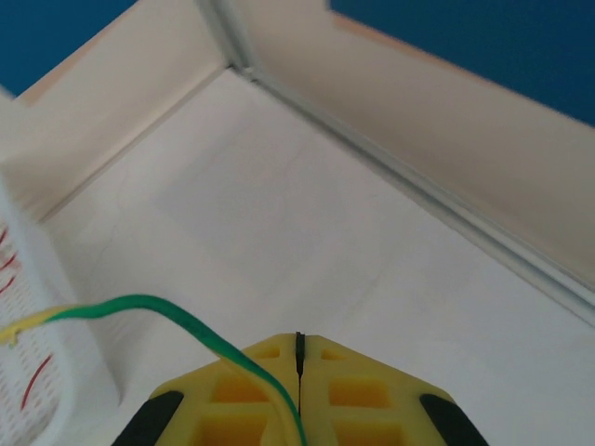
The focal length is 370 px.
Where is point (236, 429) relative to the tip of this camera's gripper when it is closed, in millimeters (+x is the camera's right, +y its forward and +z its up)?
(-11, -34, 0)

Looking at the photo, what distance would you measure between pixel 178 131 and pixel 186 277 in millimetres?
223

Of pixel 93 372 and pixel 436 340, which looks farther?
pixel 93 372

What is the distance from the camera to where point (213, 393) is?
0.066 m

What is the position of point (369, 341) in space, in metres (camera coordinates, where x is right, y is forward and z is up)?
(0.064, 0.317, -0.103)

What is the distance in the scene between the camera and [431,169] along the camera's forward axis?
38.5cm

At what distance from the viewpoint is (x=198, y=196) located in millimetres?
447

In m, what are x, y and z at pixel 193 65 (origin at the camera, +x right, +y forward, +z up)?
(-0.154, 0.549, 0.238)

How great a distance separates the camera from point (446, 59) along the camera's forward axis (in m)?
0.264

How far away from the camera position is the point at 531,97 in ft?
0.760

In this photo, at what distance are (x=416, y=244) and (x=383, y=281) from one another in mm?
46

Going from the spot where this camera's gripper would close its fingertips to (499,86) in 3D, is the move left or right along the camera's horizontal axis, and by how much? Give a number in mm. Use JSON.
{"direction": "right", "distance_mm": 137}

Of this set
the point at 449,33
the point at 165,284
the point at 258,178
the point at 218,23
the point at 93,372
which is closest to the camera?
the point at 449,33

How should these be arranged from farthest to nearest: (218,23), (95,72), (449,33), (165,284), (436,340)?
(218,23) > (95,72) > (165,284) > (436,340) > (449,33)

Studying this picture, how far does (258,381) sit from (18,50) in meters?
0.504

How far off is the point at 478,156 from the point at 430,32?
11.4 cm

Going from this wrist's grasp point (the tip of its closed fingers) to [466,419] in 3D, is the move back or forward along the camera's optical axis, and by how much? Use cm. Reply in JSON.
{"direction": "back", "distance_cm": 3.6}

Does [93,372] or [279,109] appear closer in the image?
[93,372]

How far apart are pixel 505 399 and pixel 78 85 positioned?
1.860 ft

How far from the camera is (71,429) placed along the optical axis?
259mm

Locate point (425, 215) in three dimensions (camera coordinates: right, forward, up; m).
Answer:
(0.126, 0.354, 0.008)

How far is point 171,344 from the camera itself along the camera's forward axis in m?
0.370

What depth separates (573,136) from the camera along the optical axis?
22.8cm

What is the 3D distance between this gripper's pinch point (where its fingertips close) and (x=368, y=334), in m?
0.243

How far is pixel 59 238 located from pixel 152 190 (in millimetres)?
143

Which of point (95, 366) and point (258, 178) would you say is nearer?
point (95, 366)

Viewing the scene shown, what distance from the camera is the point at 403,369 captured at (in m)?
0.300
